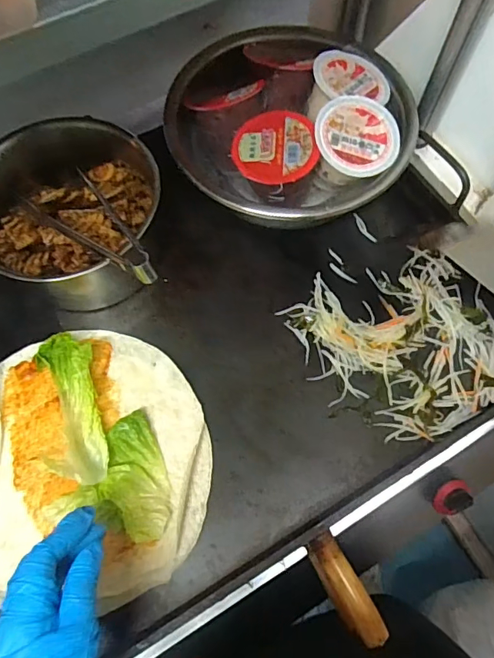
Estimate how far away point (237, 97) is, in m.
0.50
